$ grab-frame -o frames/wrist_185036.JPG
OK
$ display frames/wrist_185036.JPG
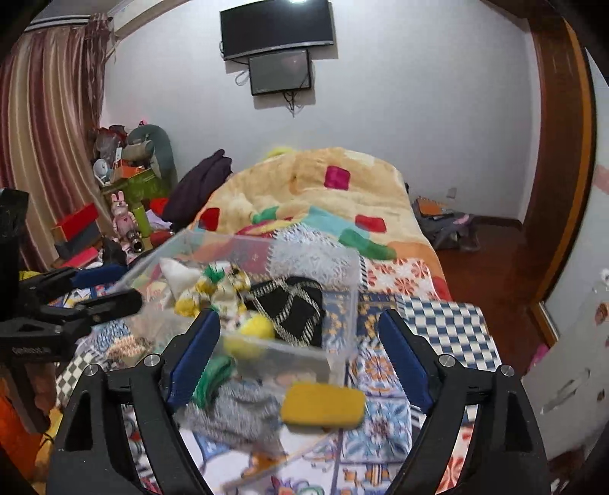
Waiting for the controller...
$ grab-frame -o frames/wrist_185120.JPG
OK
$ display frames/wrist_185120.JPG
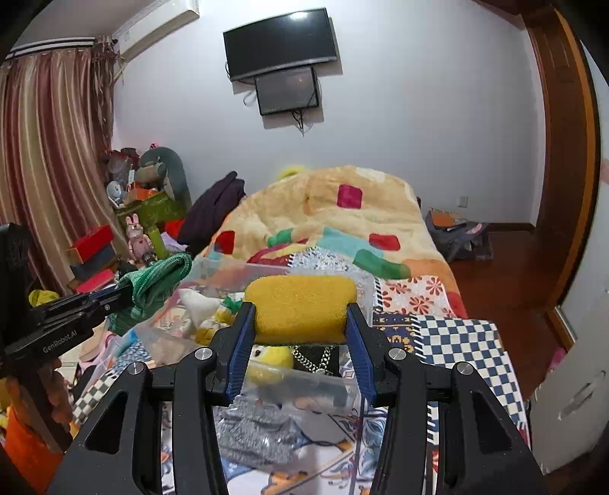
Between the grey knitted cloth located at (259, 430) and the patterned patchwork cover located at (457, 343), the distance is 26 centimeters.
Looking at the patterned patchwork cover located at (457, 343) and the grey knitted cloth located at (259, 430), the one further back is the patterned patchwork cover.
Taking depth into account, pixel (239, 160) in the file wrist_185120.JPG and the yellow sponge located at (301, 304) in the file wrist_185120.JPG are 171 centimeters apart.
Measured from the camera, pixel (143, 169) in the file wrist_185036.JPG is 140 centimeters away.
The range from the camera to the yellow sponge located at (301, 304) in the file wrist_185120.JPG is 11 centimeters.
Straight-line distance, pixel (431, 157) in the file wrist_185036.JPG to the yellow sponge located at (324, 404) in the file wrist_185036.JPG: 172 centimeters.
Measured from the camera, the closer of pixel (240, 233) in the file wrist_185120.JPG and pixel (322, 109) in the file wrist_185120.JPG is pixel (240, 233) in the file wrist_185120.JPG.
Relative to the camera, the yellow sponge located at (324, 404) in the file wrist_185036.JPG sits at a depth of 15 centimeters.
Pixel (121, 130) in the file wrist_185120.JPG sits 155 centimeters from the camera.
